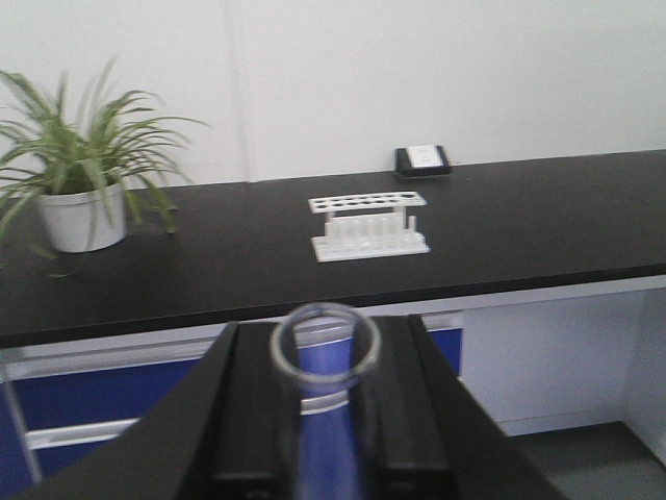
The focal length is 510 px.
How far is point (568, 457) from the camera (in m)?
1.482
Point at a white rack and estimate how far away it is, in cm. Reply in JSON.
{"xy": [368, 234], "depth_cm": 102.2}
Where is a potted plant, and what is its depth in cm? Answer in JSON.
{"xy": [91, 158], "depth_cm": 94.4}
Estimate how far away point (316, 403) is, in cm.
9.2
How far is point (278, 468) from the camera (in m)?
0.077
